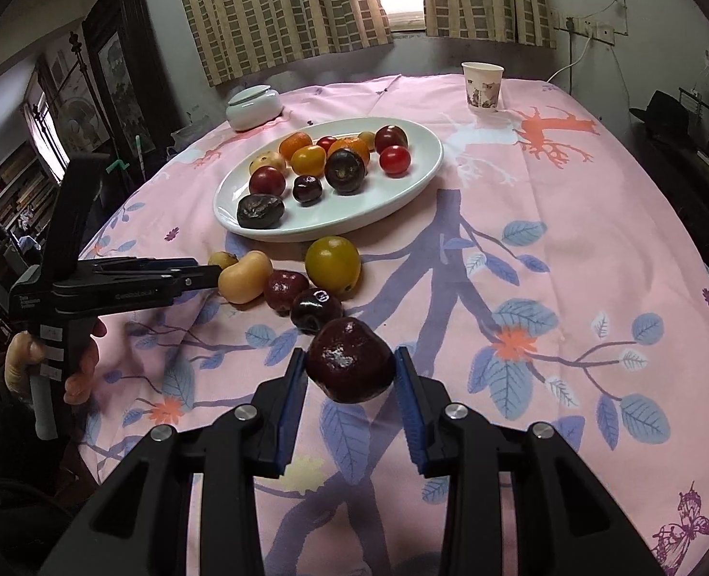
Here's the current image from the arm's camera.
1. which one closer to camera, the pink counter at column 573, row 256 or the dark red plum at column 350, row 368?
the dark red plum
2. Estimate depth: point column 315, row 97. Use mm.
607 millimeters
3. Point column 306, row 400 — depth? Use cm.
16.2 centimeters
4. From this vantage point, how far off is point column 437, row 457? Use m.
0.064 meters
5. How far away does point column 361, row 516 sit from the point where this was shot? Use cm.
10.9 centimeters
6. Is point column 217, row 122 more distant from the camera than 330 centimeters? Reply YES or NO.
NO
